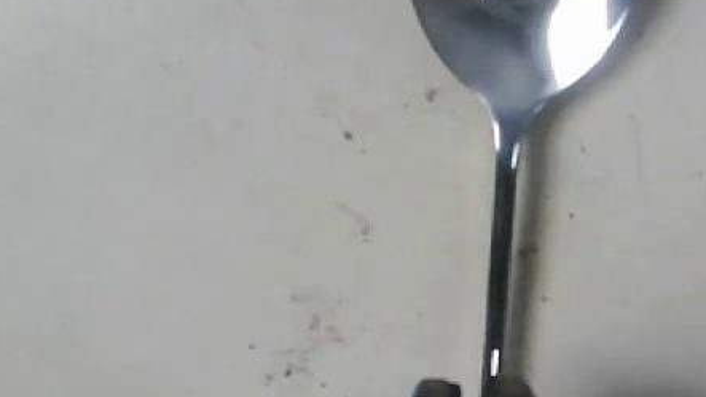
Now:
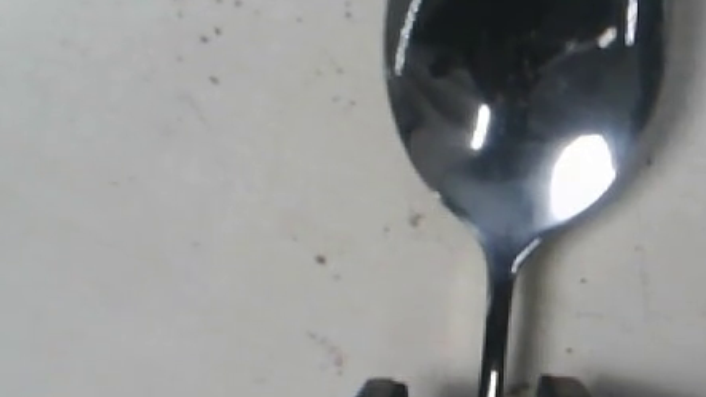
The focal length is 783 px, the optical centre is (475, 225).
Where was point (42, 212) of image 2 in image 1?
[100, 96]
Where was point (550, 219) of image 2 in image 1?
[551, 83]
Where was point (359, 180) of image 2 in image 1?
[380, 59]
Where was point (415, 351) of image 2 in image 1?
[432, 218]
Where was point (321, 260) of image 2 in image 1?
[348, 136]
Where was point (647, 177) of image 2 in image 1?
[638, 51]
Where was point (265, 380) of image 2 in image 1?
[298, 248]
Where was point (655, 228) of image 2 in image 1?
[647, 97]
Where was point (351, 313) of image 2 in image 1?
[374, 184]
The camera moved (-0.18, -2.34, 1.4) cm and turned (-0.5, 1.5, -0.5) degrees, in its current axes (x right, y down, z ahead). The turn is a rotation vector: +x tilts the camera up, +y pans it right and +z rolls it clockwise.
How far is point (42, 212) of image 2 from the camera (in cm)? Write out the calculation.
Same point in image 1: (100, 96)
Lens distortion: small
Corrected for the turn = (100, 96) rotated by (0.5, -1.5, 0.5) degrees = (75, 84)
Parallax in y = 84 - 212 = -128 px
Pixels from centre = 84 - 225 = -141 px
Depth = (focal length × move down - pixels from centre × move ahead) / parallax = (783 × (-2.34) - (-141) × 1.4) / (-128) = (-1832.22 - (-197.4)) / (-128) = -1634.82 / (-128) = 12.8 cm
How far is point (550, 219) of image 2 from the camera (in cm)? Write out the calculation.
Same point in image 1: (551, 83)
Lens distortion: small
Corrected for the turn = (551, 83) rotated by (0.5, -1.5, 0.5) degrees = (532, 77)
Parallax in y = 77 - 219 = -142 px
Pixels from centre = 77 - 225 = -148 px
Depth = (focal length × move down - pixels from centre × move ahead) / parallax = (783 × (-2.34) - (-148) × 1.4) / (-142) = (-1832.22 - (-207.2)) / (-142) = -1625.02 / (-142) = 11.4 cm
